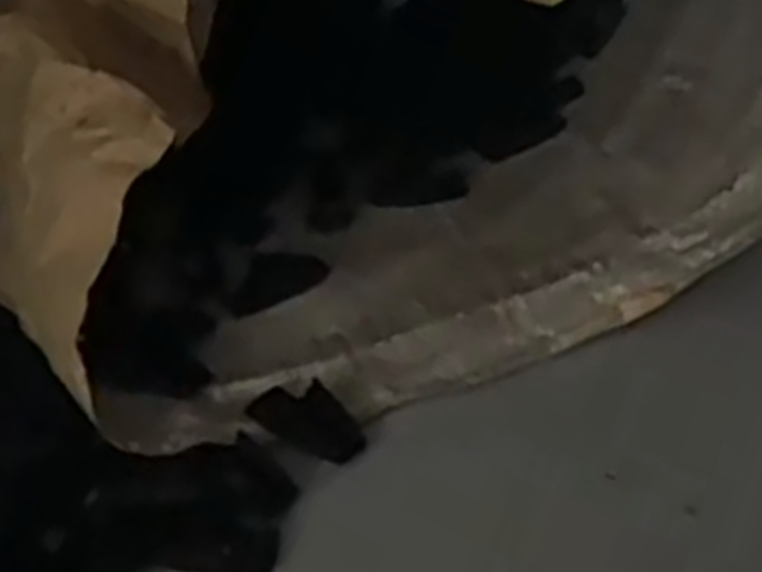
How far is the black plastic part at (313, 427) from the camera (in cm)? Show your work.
Edge pixels: (273, 388), (347, 463)
Real size ≈ 3.6 cm
Size in the image = √((347 - 273)² + (463 - 388)²) = 105 px
Focal length ≈ 1310 px
Distance from the camera = focal length · real size / size in the image = 1310 · 3.6 / 105 = 44.9 cm
